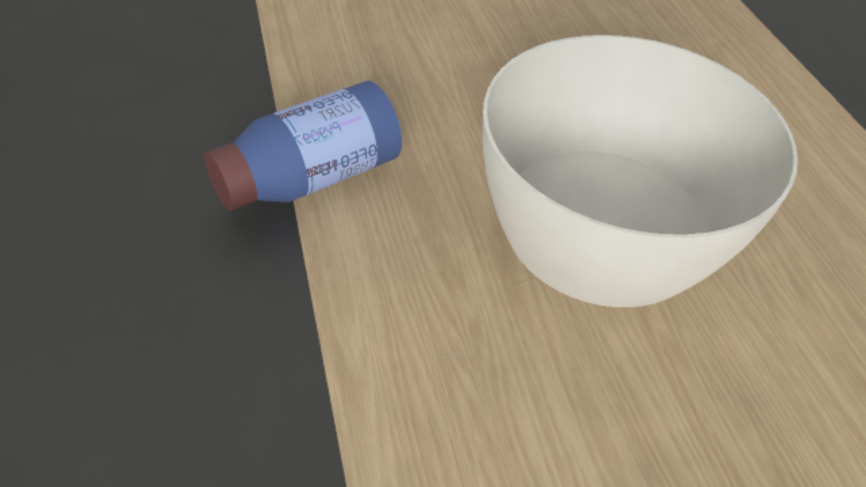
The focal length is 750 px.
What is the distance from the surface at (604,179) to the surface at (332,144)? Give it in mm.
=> 145
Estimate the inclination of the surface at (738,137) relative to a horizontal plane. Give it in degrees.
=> 79
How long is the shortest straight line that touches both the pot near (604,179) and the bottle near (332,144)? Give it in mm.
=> 47
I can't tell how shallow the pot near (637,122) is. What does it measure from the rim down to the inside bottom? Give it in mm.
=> 62
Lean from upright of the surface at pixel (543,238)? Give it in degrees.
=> 12
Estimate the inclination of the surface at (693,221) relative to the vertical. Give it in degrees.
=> 90
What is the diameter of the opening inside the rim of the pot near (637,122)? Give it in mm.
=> 134
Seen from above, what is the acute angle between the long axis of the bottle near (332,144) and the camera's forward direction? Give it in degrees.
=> 52
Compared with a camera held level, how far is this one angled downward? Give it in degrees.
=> 48
